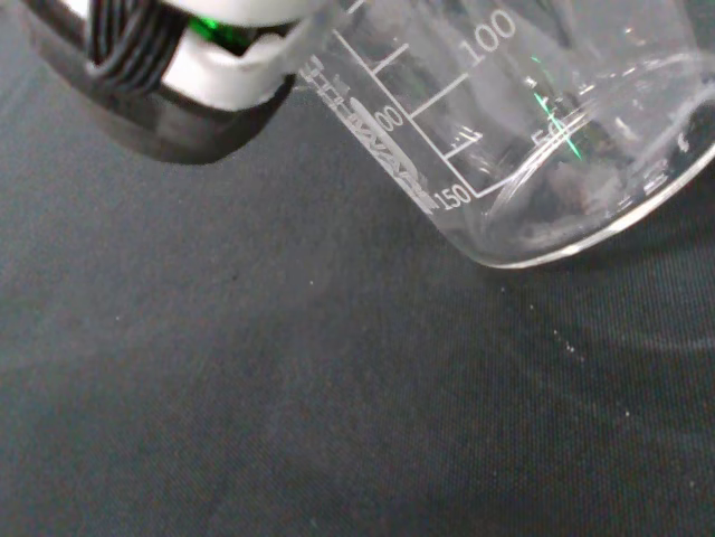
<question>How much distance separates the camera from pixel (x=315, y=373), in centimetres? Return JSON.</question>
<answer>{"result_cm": 15.8}</answer>
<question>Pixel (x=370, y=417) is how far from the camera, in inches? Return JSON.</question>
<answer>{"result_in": 5.6}</answer>
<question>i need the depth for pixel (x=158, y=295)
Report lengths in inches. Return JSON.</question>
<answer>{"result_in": 8.1}</answer>
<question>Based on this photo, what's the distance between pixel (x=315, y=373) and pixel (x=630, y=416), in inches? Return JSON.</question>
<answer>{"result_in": 2.7}</answer>
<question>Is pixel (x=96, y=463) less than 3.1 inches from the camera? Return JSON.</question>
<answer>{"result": false}</answer>
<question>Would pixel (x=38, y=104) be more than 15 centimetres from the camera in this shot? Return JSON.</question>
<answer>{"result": true}</answer>
